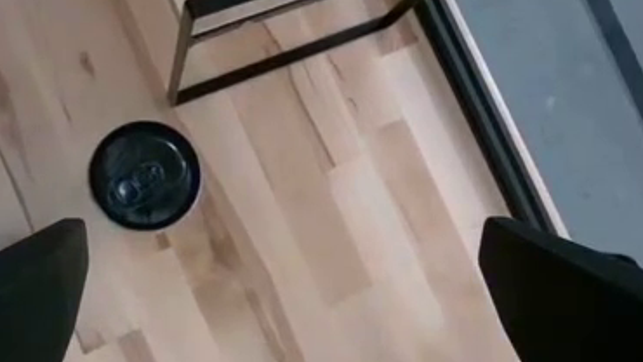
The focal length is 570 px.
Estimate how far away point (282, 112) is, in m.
0.457
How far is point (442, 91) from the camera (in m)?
0.486
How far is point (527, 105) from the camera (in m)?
1.484
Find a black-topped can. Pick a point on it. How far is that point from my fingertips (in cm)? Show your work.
Where the fingertips would meet: at (298, 247), depth ≈ 10.9 cm
Black-topped can: at (146, 176), depth ≈ 27.8 cm
Ahead = object depth - fingertip depth = 27.8 - 10.9 = 16.9 cm
Right of the fingertips ≈ -5.8 cm
Down from the fingertips ≈ -0.6 cm
Straight-line distance = √(ahead² + right² + down²) = √(16.9² + (-5.8)² + (-0.6)²) = 17.9 cm
